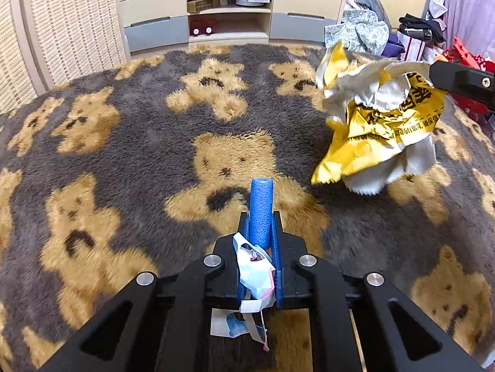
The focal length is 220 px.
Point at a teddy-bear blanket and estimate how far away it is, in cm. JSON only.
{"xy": [125, 155], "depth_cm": 17.1}
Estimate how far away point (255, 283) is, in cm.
7.2
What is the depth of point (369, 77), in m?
0.121
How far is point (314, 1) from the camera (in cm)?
106.8
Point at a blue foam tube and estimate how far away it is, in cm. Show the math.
Pixel: (261, 208)
Endpoints: (249, 213), (272, 214)
Span in the image = √((272 − 249)² + (214 − 213)²) = 23 px
Physical span ≈ 1.2 cm
Distance = focal length × physical span / span in the image = 220 × 1.2 / 23 = 11.5 cm
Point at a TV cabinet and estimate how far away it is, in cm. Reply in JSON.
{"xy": [232, 16], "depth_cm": 117.1}
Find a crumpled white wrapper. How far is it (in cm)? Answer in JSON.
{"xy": [255, 272], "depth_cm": 7.4}
